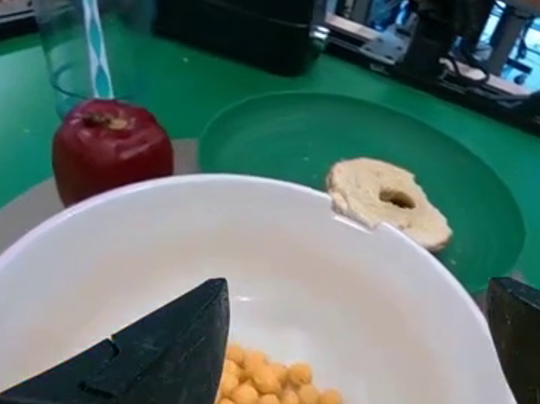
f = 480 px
distance left right from fingers to the red fruit? Tell me briefly.
Around 11.8 cm to the left.
